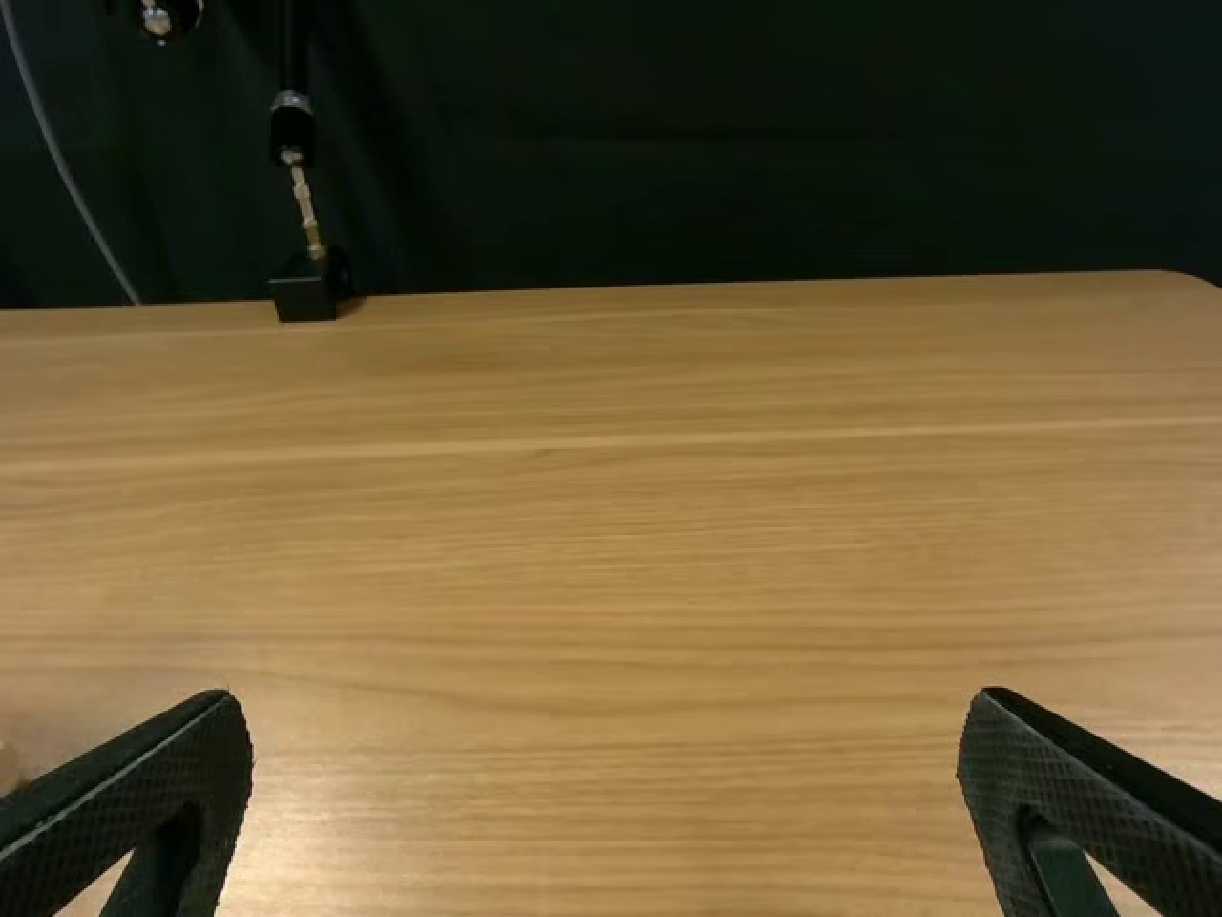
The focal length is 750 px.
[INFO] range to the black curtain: 26 inches
